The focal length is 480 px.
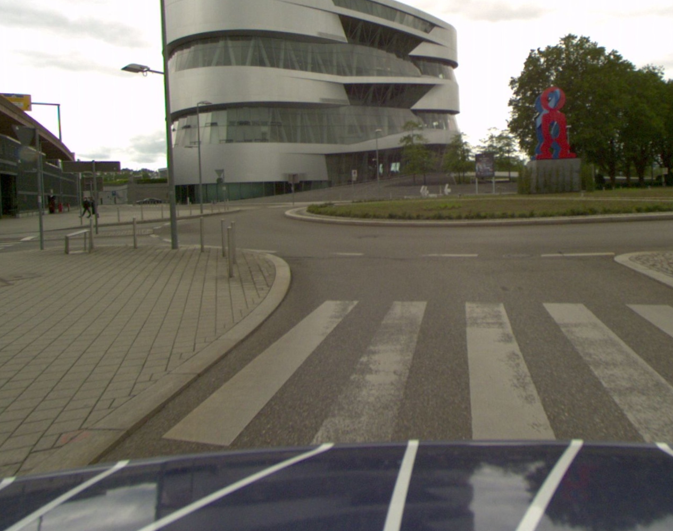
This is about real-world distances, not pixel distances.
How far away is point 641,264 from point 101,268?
37.8ft

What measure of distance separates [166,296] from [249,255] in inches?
194

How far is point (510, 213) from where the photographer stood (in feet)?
58.9

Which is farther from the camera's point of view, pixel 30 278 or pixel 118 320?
pixel 30 278

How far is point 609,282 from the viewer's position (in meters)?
7.39

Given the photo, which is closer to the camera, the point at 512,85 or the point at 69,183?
the point at 512,85

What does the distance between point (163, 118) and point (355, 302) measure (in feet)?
29.9

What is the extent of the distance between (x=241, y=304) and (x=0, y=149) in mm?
45556

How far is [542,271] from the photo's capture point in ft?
28.4

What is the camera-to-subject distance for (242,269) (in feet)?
35.6

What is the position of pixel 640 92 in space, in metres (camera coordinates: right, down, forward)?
(49.03, -27.41, 68.15)

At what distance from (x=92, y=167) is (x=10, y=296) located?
15572 mm

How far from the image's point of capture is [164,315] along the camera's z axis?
7.44m

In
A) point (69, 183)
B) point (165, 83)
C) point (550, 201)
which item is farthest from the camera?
point (69, 183)

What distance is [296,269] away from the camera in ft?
37.6

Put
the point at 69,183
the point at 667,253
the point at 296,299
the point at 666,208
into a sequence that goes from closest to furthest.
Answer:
the point at 296,299, the point at 667,253, the point at 666,208, the point at 69,183

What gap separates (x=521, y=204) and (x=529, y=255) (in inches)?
494

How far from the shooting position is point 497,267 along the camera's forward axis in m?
9.40

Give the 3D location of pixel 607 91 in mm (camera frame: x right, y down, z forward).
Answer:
(38729, -24458, 61178)

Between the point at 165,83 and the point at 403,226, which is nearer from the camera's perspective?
the point at 165,83

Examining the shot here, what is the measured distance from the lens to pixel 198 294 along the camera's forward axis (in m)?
8.71

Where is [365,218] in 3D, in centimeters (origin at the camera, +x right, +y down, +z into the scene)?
(151, -225, 2283)

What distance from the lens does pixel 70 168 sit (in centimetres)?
2291
